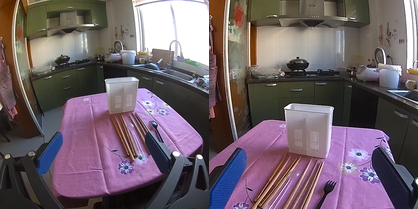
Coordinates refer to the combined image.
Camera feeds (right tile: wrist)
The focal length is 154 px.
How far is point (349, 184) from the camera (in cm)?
35.5
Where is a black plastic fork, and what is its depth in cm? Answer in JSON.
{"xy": [321, 202], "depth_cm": 30.4}
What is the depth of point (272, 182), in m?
0.365
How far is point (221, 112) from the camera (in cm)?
142.0
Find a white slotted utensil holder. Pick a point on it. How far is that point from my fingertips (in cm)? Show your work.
Where the fingertips would meet: at (308, 149), depth ≈ 12.9 cm
White slotted utensil holder: at (308, 134), depth ≈ 46.0 cm
Forward = object depth − fingertip depth = 46.0 − 12.9 = 33.1 cm
Right of the fingertips ≈ 0.4 cm
Down from the fingertips ≈ 4.4 cm
Straight-line distance = √(forward² + right² + down²) = √(33.1² + 0.4² + 4.4²) = 33.4 cm
